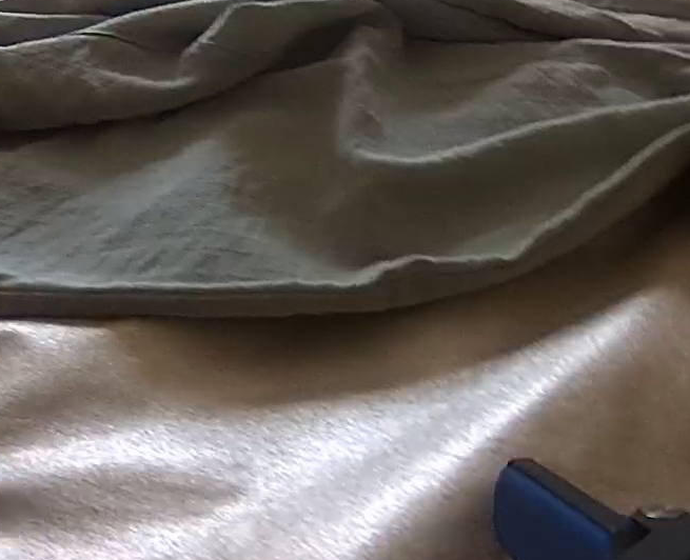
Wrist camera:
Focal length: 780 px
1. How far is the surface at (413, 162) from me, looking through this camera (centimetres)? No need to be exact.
26 centimetres
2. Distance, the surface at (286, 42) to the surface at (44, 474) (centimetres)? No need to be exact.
20 centimetres
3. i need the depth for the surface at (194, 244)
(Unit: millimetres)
234 millimetres
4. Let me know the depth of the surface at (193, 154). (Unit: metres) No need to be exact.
0.27 metres
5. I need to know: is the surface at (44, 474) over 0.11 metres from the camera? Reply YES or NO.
YES
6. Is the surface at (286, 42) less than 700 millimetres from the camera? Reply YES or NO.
YES
